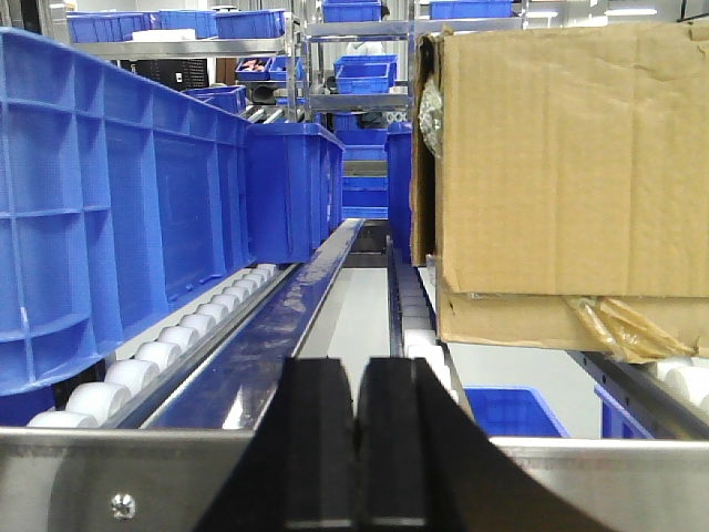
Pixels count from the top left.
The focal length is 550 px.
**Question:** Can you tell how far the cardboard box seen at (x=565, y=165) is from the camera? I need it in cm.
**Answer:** 33.3

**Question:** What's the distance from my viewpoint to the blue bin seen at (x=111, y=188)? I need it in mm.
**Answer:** 322

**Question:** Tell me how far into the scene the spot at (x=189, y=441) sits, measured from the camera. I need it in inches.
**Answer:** 8.1

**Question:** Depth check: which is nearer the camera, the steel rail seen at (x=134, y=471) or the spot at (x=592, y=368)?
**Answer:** steel rail seen at (x=134, y=471)

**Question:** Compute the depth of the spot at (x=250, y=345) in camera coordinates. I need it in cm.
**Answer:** 37.3

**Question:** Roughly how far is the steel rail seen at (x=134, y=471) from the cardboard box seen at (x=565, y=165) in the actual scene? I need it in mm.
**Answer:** 277

